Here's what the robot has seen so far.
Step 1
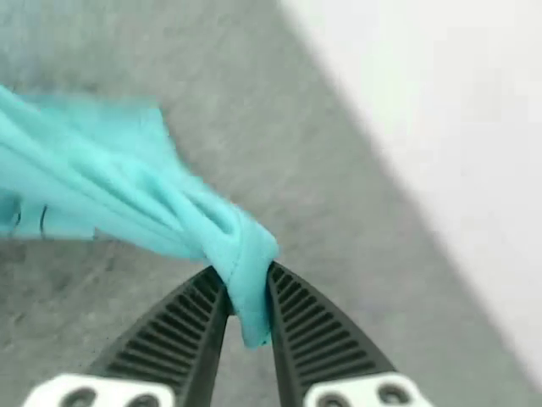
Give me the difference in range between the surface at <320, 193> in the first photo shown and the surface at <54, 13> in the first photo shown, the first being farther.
roughly 84 millimeters
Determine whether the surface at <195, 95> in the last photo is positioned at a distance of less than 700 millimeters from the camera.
yes
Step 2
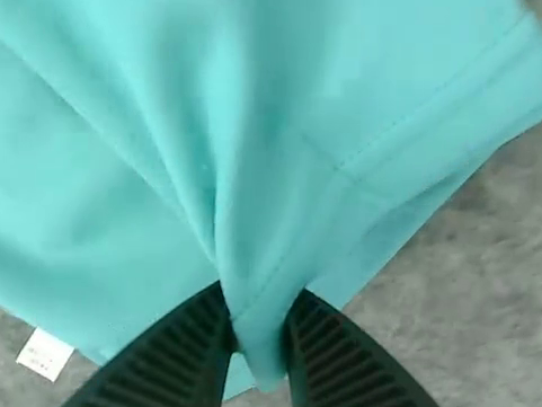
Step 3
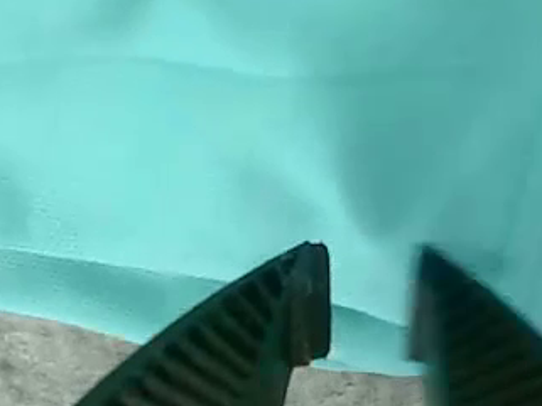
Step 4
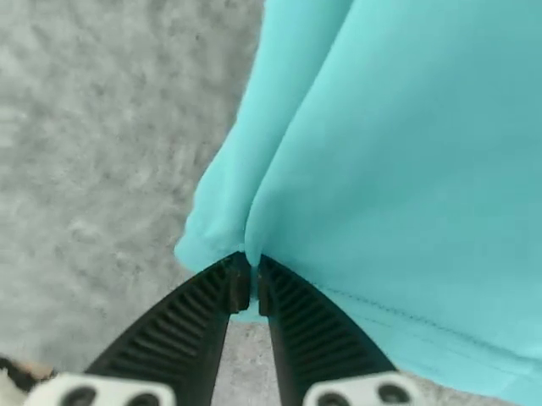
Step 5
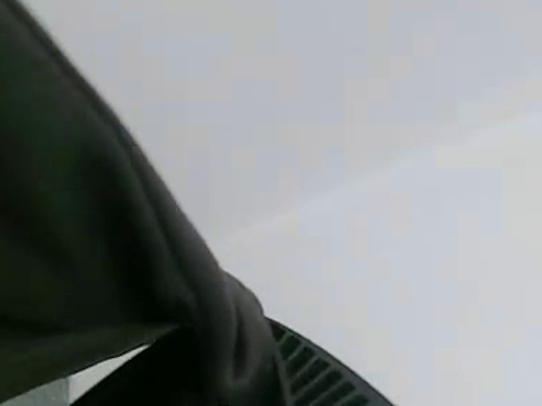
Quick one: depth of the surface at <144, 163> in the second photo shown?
roughly 140 millimeters
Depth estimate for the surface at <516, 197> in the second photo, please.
roughly 150 millimeters
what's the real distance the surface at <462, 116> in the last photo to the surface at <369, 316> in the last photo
roughly 233 millimeters
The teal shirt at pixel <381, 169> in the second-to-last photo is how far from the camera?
roughly 116 millimeters
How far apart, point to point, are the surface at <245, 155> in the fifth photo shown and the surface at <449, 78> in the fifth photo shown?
roughly 223 millimeters
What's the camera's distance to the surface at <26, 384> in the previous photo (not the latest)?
roughly 237 millimeters
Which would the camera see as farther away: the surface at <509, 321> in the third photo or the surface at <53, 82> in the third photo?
the surface at <53, 82> in the third photo
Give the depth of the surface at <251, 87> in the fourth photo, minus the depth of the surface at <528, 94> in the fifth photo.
-523 millimeters
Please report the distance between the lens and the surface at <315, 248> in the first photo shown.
roughly 370 millimeters
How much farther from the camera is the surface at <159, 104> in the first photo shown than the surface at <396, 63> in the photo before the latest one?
222 millimeters
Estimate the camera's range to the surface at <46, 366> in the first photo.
roughly 268 millimeters
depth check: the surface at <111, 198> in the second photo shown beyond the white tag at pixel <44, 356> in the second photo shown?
no
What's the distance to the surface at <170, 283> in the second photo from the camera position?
roughly 159 millimeters
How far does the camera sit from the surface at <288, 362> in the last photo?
roughly 115 millimeters
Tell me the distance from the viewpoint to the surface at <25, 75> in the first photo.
roughly 282 millimeters
